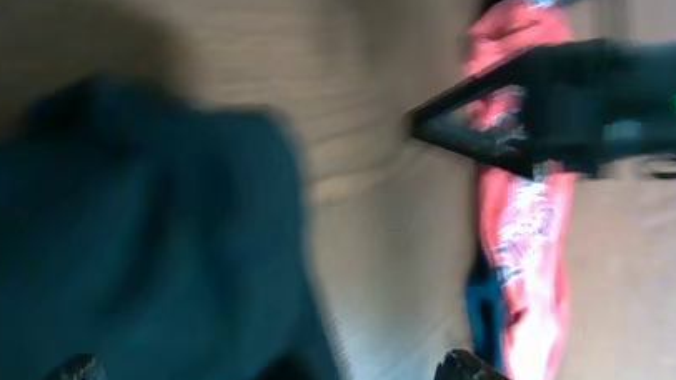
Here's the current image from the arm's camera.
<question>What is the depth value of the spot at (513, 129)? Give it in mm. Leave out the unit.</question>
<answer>280</answer>
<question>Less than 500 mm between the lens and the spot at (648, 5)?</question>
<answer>No.</answer>
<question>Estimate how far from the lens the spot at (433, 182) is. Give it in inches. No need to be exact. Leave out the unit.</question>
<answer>21</answer>
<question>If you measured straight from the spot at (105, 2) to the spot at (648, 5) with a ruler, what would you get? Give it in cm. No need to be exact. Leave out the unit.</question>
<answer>77</answer>
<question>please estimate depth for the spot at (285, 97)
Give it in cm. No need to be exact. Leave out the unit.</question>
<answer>33</answer>
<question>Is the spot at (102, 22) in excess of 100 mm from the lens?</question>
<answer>Yes.</answer>
